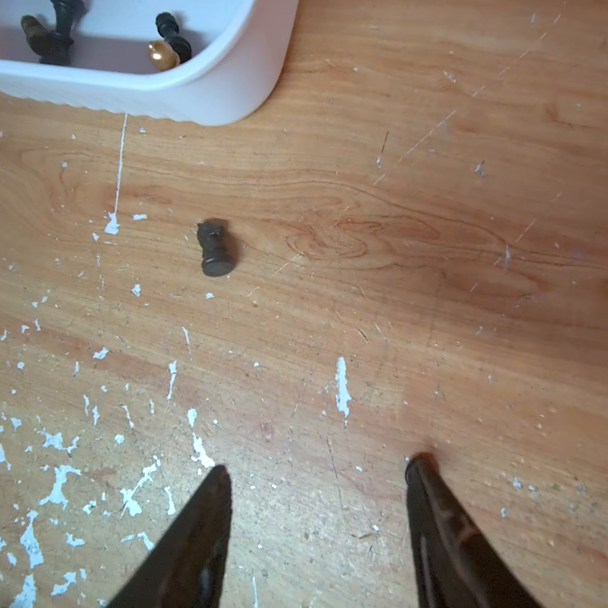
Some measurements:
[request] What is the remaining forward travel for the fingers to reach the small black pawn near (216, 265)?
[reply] Roughly 120 mm.
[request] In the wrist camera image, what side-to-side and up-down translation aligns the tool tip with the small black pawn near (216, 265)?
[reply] I'd say 60 mm to the left and 3 mm up.
